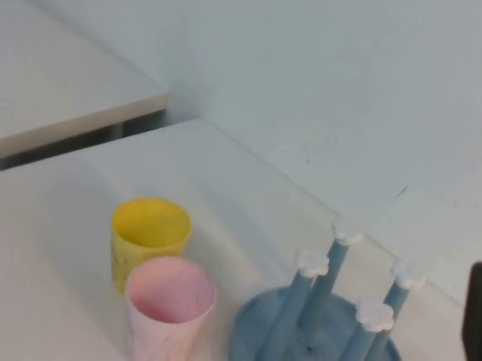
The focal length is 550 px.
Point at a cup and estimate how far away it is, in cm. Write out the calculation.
Position in the image: (150, 226)
Edge pixels: (111, 256), (182, 209)
Size in pixels = √((182 - 111)² + (256 - 209)²) = 85 px
True size ≈ 8.2 cm
Depth = focal length · true size / size in pixels = 550 · 8.2 / 85 = 53.1 cm
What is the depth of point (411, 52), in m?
0.62
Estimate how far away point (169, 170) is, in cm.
73.8
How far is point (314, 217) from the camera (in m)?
0.73
